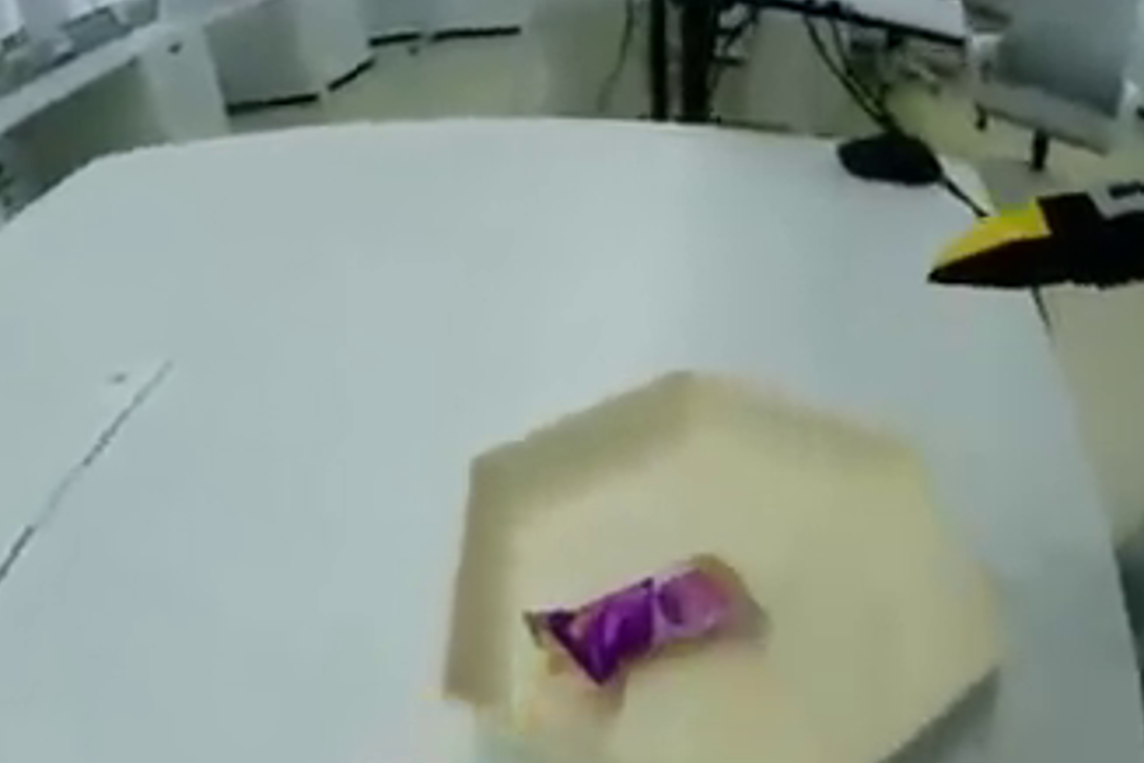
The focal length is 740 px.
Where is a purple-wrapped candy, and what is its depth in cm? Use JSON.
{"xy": [701, 600], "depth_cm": 27.2}
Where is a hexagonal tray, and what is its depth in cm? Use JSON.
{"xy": [690, 463], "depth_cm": 34.2}
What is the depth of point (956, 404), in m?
0.370
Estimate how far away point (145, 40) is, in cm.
229.4
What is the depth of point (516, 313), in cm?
45.0
